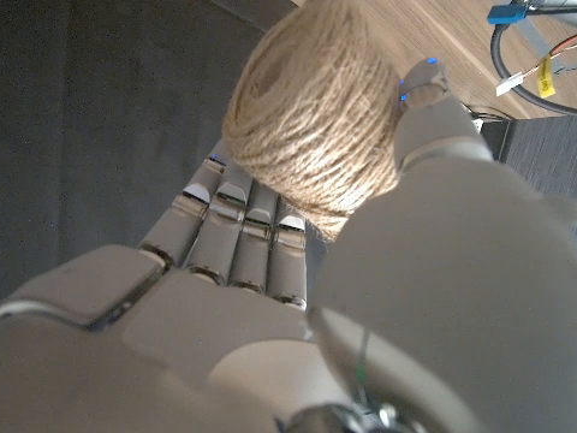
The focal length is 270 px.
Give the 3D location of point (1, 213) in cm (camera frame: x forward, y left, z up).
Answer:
(37.6, 44.8, 0.5)

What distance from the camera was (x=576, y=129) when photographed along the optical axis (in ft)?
5.568

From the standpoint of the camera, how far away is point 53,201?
40.4cm

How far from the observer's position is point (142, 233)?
473mm

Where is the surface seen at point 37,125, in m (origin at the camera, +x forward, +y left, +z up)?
(0.379, 0.386, 0.129)

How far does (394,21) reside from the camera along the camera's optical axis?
0.542m

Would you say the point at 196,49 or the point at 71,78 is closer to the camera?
the point at 71,78

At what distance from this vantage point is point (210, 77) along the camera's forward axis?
0.481 metres

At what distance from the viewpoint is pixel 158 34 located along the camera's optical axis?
43.2 centimetres

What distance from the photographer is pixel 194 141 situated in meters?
0.486

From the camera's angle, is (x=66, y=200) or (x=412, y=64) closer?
(x=66, y=200)

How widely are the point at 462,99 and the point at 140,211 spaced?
844 millimetres

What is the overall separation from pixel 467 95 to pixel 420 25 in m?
0.304

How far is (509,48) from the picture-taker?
0.549m

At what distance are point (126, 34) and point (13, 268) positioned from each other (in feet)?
1.303

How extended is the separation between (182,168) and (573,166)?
7.251 feet

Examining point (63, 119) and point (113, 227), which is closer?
point (63, 119)
